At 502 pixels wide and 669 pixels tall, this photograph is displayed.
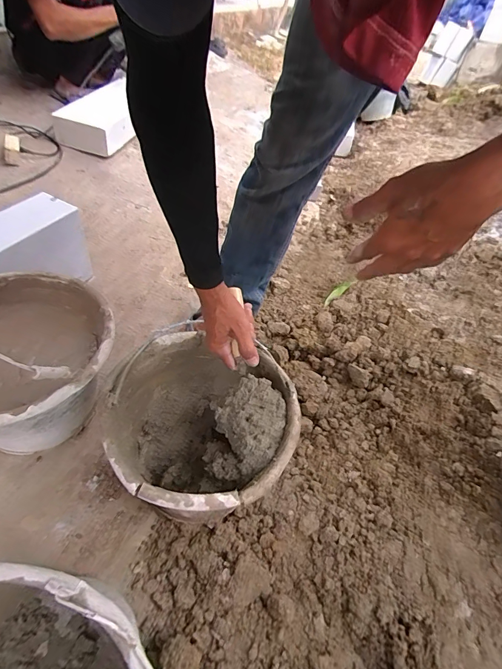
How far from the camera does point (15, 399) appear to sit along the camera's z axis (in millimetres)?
507

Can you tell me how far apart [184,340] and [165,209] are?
9.24 inches

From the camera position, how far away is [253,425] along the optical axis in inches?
19.34

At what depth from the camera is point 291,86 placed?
0.460m

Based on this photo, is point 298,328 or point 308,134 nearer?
point 308,134

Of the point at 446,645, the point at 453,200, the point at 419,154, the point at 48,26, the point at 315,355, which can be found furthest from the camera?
the point at 419,154

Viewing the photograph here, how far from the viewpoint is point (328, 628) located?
1.564 feet

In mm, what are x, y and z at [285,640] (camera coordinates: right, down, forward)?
(46, 414, 480)

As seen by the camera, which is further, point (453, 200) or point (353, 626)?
point (353, 626)

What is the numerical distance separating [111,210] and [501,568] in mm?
1181

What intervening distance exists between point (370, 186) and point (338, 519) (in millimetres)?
1109

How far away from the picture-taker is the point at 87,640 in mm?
467

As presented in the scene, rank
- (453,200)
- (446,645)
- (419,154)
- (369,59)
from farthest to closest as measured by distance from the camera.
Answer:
(419,154) → (446,645) → (453,200) → (369,59)

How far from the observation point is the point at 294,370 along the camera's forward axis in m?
0.756

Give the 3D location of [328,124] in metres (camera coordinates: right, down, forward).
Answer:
(0.103, -0.279, 0.471)

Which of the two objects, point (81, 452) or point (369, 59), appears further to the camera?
point (81, 452)

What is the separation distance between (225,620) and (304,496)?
205 mm

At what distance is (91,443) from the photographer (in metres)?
0.640

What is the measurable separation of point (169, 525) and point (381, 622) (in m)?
0.333

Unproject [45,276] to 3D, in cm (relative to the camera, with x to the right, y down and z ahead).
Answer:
(-35.4, -10.1, 61.2)

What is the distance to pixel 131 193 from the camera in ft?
3.711

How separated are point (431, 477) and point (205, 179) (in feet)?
1.833

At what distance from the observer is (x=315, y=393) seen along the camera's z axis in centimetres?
74.5
